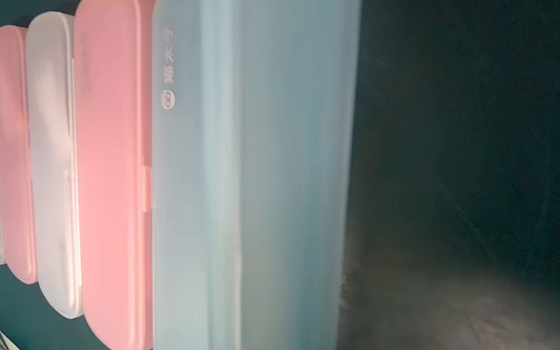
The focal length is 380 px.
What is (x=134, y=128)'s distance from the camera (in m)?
0.210

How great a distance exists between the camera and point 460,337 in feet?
0.449

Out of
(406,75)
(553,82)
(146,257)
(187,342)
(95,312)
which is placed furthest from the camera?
(95,312)

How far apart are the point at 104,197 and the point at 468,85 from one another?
8.15 inches

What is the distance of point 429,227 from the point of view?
14.0 centimetres

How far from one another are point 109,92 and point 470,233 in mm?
199

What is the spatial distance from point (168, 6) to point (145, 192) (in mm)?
95

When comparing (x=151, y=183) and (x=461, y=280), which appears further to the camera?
(x=151, y=183)

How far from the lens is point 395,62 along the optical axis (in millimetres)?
141

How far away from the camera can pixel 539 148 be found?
4.73 inches

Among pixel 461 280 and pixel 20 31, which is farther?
pixel 20 31

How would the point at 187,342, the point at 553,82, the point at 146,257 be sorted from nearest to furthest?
1. the point at 553,82
2. the point at 187,342
3. the point at 146,257

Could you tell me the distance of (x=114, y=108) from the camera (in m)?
0.218

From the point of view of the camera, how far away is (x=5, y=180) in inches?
13.12

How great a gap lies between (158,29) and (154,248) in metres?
0.111

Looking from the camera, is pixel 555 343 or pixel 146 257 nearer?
pixel 555 343

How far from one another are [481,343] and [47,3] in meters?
0.351

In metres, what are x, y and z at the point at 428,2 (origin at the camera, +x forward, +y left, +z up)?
(0.134, -0.050, 0.055)

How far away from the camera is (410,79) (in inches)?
5.47

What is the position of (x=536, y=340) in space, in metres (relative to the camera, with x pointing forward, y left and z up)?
(0.125, -0.079, -0.048)

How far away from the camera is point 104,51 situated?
21.9 cm

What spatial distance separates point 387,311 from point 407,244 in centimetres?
2.7

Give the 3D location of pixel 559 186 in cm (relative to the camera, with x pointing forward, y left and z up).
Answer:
(11.8, -8.2, -0.3)
